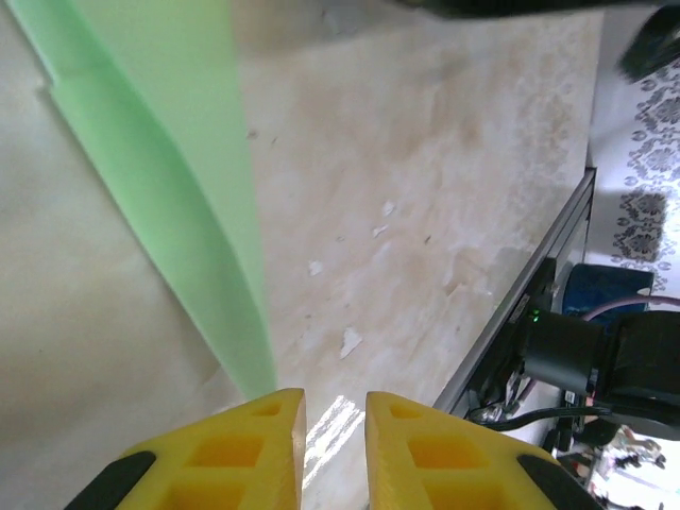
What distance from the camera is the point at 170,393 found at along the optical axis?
111 mm

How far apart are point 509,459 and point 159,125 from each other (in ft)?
0.311

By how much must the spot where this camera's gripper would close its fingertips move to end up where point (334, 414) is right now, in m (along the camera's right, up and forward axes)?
(0.000, -0.031, 0.081)

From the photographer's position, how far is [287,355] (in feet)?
0.474

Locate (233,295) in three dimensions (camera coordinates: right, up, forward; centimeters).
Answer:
(-2.9, -1.1, 12.1)

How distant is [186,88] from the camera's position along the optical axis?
0.097 metres

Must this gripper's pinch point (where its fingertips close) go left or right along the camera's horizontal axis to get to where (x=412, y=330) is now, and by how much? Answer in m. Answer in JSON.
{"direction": "right", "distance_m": 0.041}

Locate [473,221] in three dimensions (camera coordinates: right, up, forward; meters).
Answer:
(0.086, 0.023, 0.255)

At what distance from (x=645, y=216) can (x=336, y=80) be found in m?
0.586

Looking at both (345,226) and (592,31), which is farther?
(592,31)

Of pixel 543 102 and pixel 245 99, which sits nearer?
pixel 245 99

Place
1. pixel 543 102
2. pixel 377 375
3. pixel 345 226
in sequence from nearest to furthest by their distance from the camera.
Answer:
pixel 345 226 → pixel 377 375 → pixel 543 102

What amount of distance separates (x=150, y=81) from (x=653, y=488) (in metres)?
3.948

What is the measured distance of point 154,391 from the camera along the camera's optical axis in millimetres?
107

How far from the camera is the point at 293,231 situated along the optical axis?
0.442 feet

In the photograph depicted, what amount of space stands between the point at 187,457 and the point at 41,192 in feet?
0.186

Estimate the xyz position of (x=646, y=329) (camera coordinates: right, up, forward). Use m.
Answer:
(0.234, -0.053, 0.308)

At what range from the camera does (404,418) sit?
7.8 centimetres

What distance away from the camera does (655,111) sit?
19.21 inches

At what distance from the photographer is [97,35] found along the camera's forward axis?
0.266 ft

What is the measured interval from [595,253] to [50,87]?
69.8 cm

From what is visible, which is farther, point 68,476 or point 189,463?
point 68,476

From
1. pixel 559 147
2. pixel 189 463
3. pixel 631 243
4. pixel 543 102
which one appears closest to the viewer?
pixel 189 463

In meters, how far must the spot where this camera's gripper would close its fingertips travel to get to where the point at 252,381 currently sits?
0.048

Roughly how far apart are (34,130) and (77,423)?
63mm

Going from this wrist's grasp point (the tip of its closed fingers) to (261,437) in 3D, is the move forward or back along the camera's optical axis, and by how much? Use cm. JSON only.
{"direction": "back", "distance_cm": 2.3}

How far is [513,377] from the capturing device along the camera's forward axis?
1.152 feet
